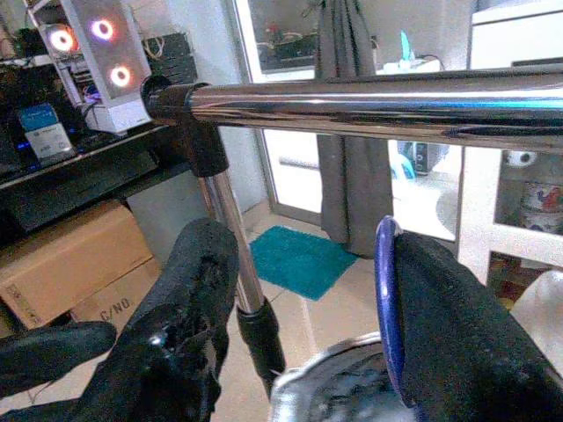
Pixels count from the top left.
### From the camera's point of view, which is nearer: the surface at (91, 98) or the surface at (401, 303)?
surface at (401, 303)

### So how far away from us is the cardboard box @ (62, 256) in this picture? [mm] Digits only.
1108

### Okay, the hook @ (385, 299) versus the surface at (133, 32): which one's closer to the camera?
hook @ (385, 299)

### Say the depth of the surface at (117, 25). [mm] Digits only.
1089

### For this image, determine the depth of the surface at (206, 288). [mm] Digits only.
69

### Is the surface at (102, 73) in excess of 600 mm from the lens?
Yes

### what is distance of the surface at (414, 61) to the camera
[mm] Digits only.
1041

